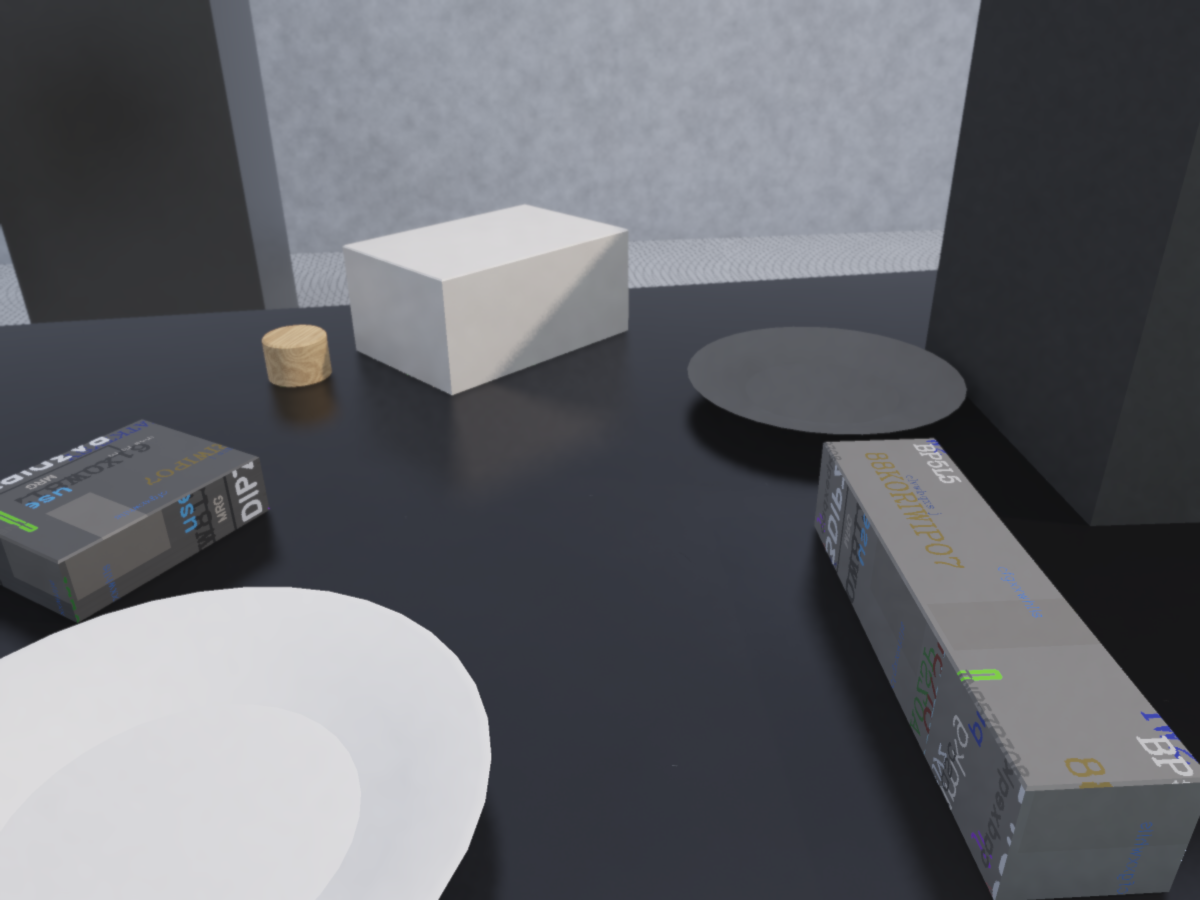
[request] What's the distance to the cylinder @ (297, 356) from the camera position? Tell me briefly.
[reply] Judging by eye, the cylinder @ (297, 356) is 53.0cm from the camera.
[request] Estimate the distance between the camera and the box @ (487, 294). Answer in a sentence.
[reply] The distance between the camera and the box @ (487, 294) comes out to 52.0cm.
[request] Estimate the depth separation of the point at (104, 18) relative to the point at (1123, 89). Answer in a sentence.
[reply] The depth gap between the point at (1123, 89) and the farther point at (104, 18) is 155.0cm.
[request] Give me the range from the camera to the point at (1035, 758). Answer in a sentence.
[reply] From the viewpoint of this photo, the point at (1035, 758) is 23.2cm away.
[request] Where along the depth axis is the plate @ (826, 380), counting from the camera? Tell me briefly.
[reply] The photo places the plate @ (826, 380) at a depth of 53.1cm.
[request] camera to the point at (472, 219) distance pls
Answer in a sentence.
[reply] The distance from the camera to the point at (472, 219) is 60.9cm.
[request] Checking: how far is the plate @ (826, 380) from the point at (104, 18)? Answer in a sentence.
[reply] The real-world distance between the plate @ (826, 380) and the point at (104, 18) is approximately 197.5cm.
[request] Along the viewing direction, how far away is the point at (987, 545)? Answer in a sentence.
[reply] The range from the camera to the point at (987, 545) is 31.6cm.
